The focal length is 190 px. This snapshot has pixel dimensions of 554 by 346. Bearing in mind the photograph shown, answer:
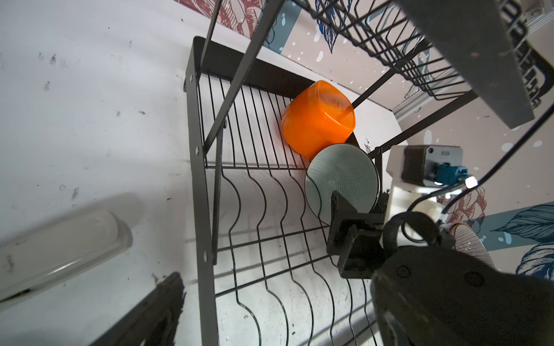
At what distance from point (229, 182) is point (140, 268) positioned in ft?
0.41

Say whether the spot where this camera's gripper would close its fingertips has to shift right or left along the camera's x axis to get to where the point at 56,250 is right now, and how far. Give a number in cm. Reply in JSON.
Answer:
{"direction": "left", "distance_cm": 14.6}

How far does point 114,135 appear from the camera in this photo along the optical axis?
216 millimetres

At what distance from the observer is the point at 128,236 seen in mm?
186

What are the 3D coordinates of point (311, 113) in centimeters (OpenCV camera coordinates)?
(5.3, -7.7, 29.2)

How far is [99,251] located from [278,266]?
17.8 centimetres

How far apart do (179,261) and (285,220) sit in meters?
0.14

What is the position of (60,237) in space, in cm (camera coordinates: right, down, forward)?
(-14.7, 4.4, 13.2)

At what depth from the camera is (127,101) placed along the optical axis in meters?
0.24

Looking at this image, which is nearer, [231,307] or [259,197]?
[231,307]

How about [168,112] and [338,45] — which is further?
[338,45]

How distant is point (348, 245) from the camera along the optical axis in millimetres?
192

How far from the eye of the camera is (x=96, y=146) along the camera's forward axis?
203 mm

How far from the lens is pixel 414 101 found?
0.75 meters

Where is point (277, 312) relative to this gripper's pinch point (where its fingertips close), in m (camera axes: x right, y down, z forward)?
(0.002, 0.104, 0.130)

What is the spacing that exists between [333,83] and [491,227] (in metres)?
0.60

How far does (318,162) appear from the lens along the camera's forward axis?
1.058ft

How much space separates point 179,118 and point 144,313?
0.24 m

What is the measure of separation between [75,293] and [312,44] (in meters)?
0.61

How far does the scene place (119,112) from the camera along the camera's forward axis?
0.23 meters

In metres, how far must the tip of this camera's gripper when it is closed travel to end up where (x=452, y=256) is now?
0.09

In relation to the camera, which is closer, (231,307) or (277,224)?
(231,307)

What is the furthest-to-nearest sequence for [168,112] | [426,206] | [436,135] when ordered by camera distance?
[436,135] > [168,112] > [426,206]

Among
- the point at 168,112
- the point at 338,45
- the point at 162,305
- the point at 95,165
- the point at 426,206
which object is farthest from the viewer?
the point at 338,45

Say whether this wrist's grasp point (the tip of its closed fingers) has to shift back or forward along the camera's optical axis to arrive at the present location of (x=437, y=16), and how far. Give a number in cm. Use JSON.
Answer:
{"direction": "back", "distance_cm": 2.3}

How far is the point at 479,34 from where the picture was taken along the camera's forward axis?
7.3 centimetres

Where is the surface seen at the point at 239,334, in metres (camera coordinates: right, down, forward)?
(-0.037, 0.159, 0.199)
